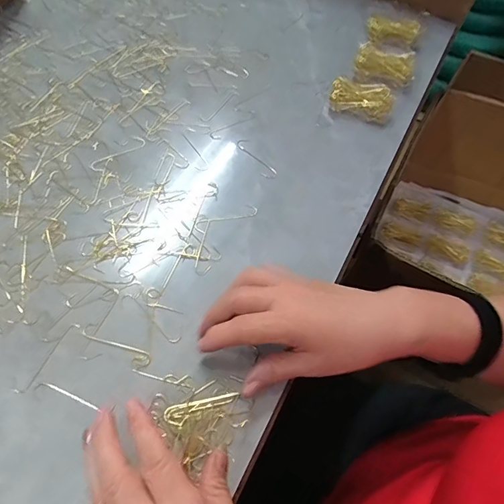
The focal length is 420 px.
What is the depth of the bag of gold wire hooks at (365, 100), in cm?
46.4
